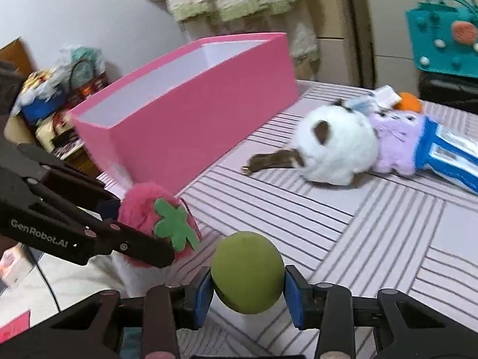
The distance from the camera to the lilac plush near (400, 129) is 267 mm.
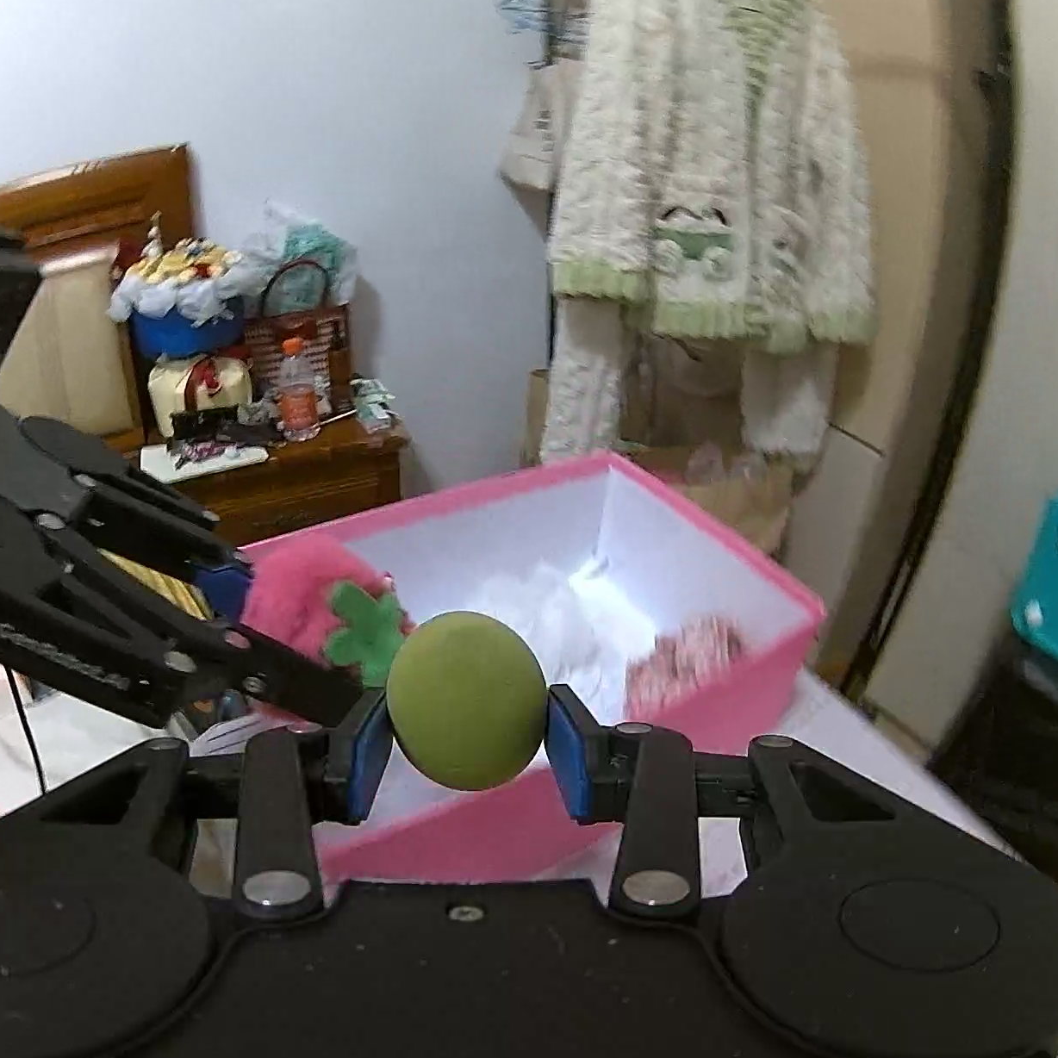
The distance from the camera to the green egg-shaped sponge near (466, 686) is 129 mm.
